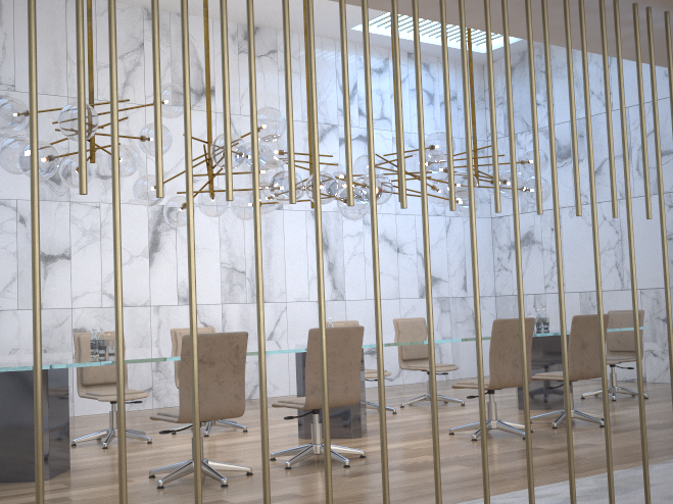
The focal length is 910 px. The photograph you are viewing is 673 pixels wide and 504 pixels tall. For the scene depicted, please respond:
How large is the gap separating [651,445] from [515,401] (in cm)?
348

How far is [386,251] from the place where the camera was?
13300 millimetres

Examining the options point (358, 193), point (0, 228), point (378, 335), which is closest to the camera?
point (378, 335)

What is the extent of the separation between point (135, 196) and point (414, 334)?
11.3 ft

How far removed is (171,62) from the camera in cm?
1141

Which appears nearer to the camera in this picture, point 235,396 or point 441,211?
point 235,396

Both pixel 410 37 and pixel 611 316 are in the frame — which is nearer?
pixel 611 316

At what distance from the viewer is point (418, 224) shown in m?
13.7

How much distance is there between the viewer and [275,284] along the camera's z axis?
12.1 metres

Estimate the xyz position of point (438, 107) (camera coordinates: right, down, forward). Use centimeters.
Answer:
(158, -224, 1415)

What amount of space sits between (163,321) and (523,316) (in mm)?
8046

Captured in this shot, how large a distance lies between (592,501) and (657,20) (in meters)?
2.56

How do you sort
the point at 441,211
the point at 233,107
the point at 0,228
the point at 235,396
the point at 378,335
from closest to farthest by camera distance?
the point at 378,335, the point at 235,396, the point at 0,228, the point at 233,107, the point at 441,211

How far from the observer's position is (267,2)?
37.1 ft

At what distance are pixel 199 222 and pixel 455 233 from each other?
4491 mm

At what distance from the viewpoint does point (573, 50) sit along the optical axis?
13389 millimetres

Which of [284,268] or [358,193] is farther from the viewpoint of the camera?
[284,268]

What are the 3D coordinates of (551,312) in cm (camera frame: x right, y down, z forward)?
(320, 90, 1368)

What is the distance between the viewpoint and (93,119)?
20.7ft

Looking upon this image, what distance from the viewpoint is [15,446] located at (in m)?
6.22

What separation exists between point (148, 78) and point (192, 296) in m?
8.99

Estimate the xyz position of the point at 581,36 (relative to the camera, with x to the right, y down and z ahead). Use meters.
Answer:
(1.05, -0.93, 3.94)

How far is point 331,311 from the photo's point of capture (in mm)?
12614
